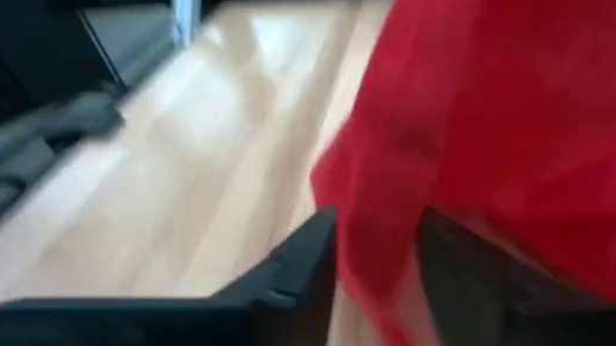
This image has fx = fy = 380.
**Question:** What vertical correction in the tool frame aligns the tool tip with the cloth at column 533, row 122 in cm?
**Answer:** Up 1.7 centimeters.

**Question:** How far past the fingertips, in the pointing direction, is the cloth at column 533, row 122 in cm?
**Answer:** Approx. 4.2 centimeters.

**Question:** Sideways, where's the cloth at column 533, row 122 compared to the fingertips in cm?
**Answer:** Right 5.9 centimeters.

